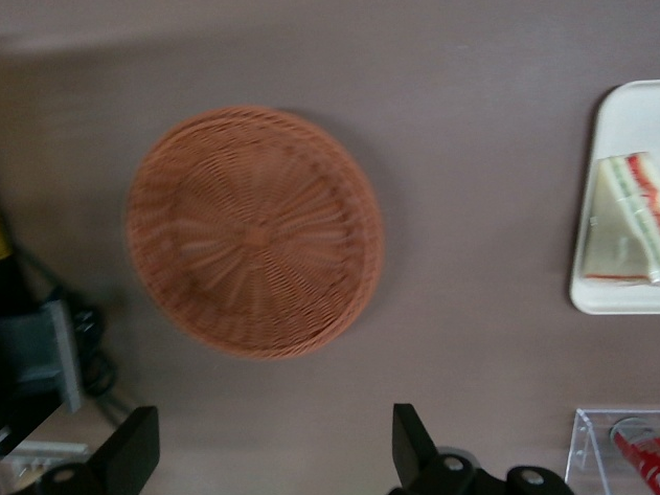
In three-dimensional space, how far apart are the spot at pixel (132, 77) and the sandwich at (624, 218)? Not visible? Then just say "skip".

Roughly 0.580 metres.

Locate any tray and estimate the distance from the camera (meters). Not visible? Then just say "skip".

(622, 295), 0.493 metres

Give the pixel coordinates of any basket. Not visible? Then just say "skip".

(254, 232)

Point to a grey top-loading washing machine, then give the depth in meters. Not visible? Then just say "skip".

skip

Distance of the spot at pixel (448, 82) from camera < 0.2 metres?

No.

Along the viewing direction, how far away is the spot at pixel (164, 401)?

Roughly 0.604 metres.

